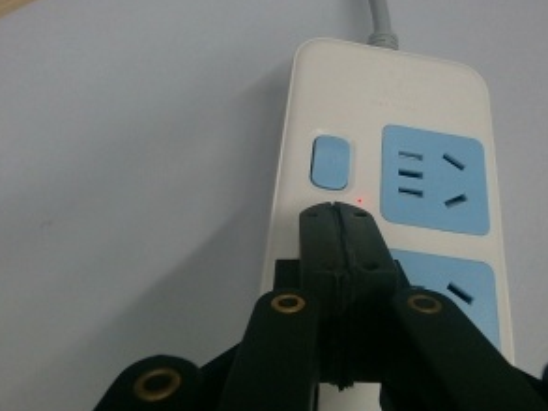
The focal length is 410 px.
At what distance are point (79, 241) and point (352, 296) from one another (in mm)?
99

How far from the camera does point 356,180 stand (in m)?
0.12

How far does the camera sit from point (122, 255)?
0.444ft

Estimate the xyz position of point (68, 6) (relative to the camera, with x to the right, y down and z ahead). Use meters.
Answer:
(-0.085, -0.082, 0.173)

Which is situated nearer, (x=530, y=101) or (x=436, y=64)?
(x=436, y=64)

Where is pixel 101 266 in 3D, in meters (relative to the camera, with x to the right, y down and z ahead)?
(-0.055, 0.020, 0.134)

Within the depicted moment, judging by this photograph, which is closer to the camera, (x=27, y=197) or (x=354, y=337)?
(x=354, y=337)

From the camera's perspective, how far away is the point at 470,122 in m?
0.13

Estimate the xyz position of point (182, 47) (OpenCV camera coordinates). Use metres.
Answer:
(-0.037, -0.065, 0.170)

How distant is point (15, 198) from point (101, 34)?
0.246 feet

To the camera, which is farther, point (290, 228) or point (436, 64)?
point (436, 64)

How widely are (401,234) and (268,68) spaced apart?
0.308 feet

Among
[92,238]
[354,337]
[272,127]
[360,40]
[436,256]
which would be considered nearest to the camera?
[354,337]

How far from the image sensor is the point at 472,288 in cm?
11.1

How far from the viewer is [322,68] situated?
0.14 meters

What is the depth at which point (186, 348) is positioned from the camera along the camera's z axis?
0.13m

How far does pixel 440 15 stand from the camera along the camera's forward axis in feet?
0.63

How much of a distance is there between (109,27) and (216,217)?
3.73 inches

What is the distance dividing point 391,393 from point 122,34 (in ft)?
0.54

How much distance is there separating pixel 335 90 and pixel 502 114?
8.9 centimetres

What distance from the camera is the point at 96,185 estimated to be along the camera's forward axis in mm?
144

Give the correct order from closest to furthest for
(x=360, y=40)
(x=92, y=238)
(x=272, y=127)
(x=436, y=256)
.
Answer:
(x=436, y=256), (x=92, y=238), (x=272, y=127), (x=360, y=40)

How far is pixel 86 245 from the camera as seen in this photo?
0.446 ft
